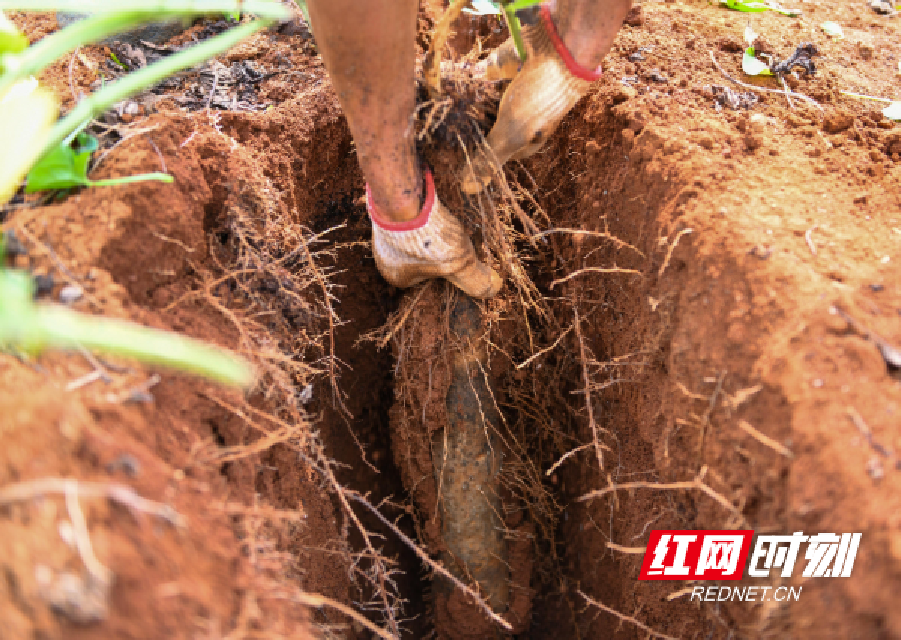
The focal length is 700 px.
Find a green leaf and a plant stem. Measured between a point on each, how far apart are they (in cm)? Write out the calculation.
Green leaf: at (75, 169), depth ≈ 61.0 cm
Plant stem: at (144, 78), depth ≈ 54.5 cm
Gap across the image ≈ 10.5 cm
Depth gap = 61.0 − 54.5 = 6.5 cm
Total distance = √(gap across the image² + depth gap²) = √(10.5² + 6.5²) = 12.3 cm
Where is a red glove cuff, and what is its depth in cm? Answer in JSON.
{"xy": [409, 223], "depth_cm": 71.0}
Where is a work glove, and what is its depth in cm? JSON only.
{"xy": [430, 248], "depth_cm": 73.7}
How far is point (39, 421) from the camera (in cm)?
45.2
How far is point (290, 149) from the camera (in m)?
0.834
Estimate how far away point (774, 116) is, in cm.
80.8
